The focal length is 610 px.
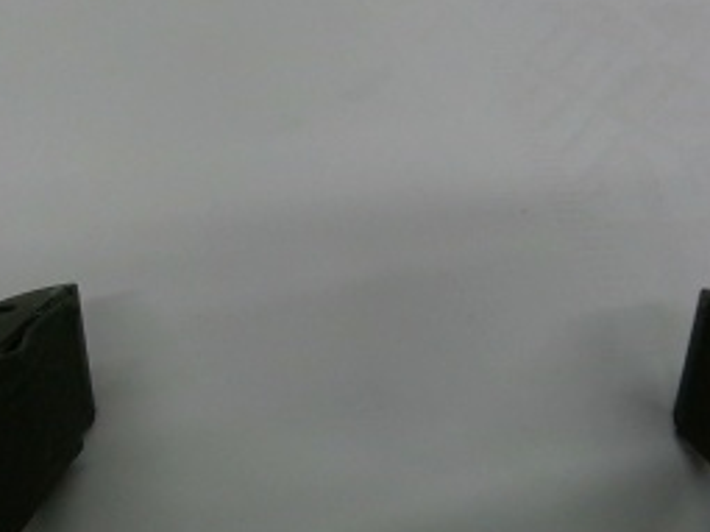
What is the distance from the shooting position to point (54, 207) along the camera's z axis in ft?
0.395

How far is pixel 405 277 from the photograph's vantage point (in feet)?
0.385

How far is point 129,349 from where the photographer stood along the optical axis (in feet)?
0.358

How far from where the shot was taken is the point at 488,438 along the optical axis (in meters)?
0.105

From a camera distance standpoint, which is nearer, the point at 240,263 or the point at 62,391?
the point at 62,391

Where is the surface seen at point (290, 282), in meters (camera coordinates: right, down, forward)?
(-0.012, 0.003, 0.116)

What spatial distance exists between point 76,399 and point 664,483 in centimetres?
9.5

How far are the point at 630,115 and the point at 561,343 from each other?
0.057 m

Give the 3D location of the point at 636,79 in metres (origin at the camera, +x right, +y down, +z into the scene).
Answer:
(0.064, -0.042, 0.140)

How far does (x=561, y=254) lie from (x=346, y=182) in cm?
4.5

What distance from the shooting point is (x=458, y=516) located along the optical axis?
0.327 ft

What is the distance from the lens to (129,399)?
105 millimetres

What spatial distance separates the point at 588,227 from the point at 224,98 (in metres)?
0.082

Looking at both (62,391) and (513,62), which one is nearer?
(62,391)

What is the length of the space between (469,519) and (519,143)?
0.077 m

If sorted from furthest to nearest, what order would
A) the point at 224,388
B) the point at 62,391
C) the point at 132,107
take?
the point at 132,107 > the point at 224,388 > the point at 62,391

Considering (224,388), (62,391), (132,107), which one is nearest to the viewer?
(62,391)

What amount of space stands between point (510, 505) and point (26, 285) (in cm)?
9.7

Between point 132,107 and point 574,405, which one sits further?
point 132,107

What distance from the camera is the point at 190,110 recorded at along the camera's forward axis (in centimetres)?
13.2

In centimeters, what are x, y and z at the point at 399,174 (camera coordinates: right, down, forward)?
(0.9, -1.9, 12.7)

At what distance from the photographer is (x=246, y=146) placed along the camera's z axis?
0.129 metres

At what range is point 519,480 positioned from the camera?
103 mm
